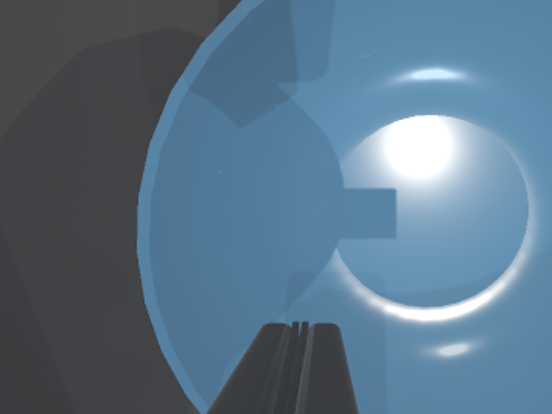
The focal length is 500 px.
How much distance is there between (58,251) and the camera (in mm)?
184

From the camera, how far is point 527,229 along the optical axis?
0.153 m

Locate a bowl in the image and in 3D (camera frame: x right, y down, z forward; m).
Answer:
(471, 192), at (0.063, -0.005, 0.153)

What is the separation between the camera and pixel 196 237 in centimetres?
14.2

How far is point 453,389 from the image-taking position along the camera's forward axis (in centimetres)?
15.8

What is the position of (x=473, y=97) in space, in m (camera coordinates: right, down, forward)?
(0.061, -0.034, 0.145)

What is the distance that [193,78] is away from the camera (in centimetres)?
11.7

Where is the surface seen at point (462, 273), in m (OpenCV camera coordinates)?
(0.062, 0.022, 0.160)

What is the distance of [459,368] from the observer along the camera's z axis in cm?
16.0

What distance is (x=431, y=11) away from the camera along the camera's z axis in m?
0.126

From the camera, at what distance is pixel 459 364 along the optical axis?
160 millimetres

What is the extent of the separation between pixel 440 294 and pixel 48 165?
5.44 inches
